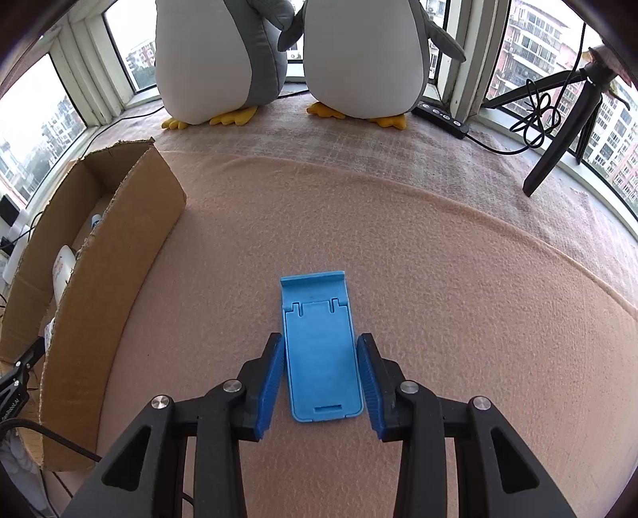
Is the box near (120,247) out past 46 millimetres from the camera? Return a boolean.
true
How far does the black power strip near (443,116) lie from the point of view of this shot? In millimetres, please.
approximately 204 millimetres
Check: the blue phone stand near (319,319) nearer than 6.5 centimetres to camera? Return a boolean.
false
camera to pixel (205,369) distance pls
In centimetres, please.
approximately 12.3 centimetres
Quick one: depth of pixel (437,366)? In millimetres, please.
approximately 118 millimetres
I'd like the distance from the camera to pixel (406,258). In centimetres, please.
approximately 14.5 centimetres
